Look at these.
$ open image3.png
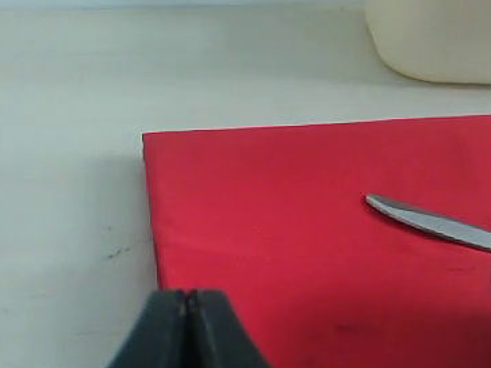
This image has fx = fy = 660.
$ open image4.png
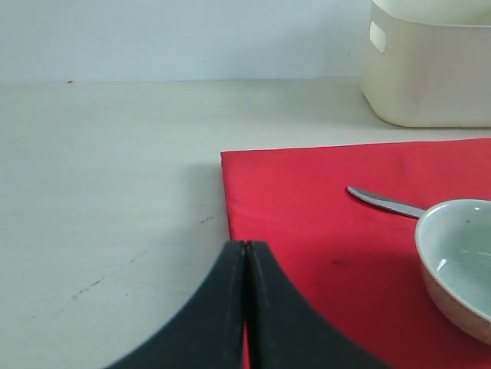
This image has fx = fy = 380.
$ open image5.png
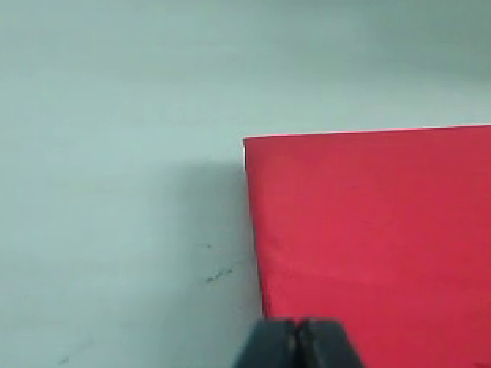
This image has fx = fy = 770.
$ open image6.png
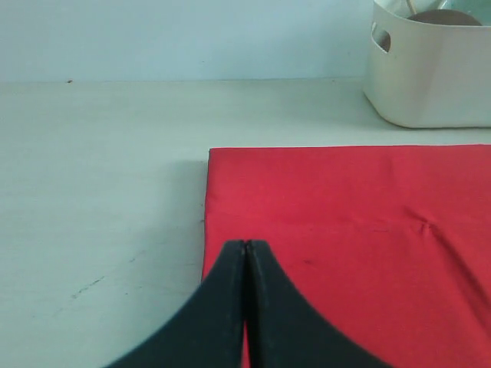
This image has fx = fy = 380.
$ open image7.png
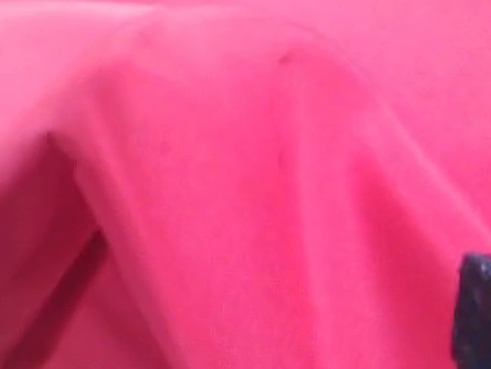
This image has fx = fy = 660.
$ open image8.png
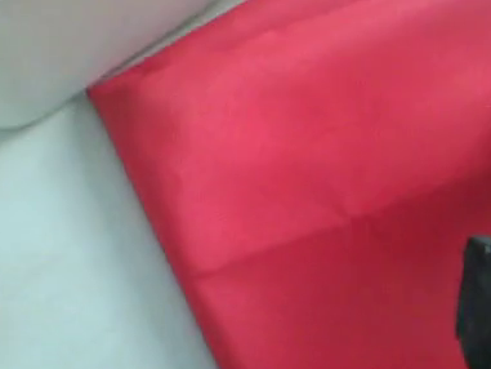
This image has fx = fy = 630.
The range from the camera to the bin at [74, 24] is 0.344 meters.
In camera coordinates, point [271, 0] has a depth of 0.457 meters.
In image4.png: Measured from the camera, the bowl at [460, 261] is 0.309 meters away.
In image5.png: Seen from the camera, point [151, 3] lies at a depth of 0.638 meters.
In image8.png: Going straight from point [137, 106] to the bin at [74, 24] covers 0.084 meters.
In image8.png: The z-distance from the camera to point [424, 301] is 0.397 meters.
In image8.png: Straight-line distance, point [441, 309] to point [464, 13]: 0.215 meters.
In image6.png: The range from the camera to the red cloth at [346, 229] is 0.359 meters.
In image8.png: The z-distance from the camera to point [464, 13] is 0.466 meters.
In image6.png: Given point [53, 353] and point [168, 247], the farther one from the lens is point [168, 247].
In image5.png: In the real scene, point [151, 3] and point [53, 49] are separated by 0.100 meters, point to point.
